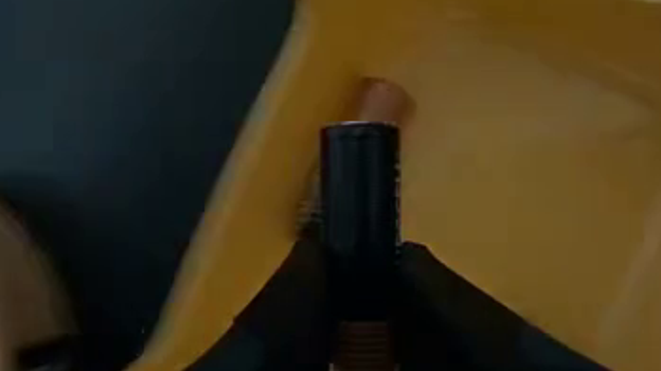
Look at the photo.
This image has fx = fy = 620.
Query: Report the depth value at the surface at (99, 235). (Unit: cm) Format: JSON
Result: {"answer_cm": 21}
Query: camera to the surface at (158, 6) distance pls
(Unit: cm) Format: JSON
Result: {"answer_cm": 20}
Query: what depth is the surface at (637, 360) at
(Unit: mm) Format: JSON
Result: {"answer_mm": 149}
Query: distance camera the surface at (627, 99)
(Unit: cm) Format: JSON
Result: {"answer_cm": 15}
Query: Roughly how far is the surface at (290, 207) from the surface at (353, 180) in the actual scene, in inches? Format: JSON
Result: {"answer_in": 3}
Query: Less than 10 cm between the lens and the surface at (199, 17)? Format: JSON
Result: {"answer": false}
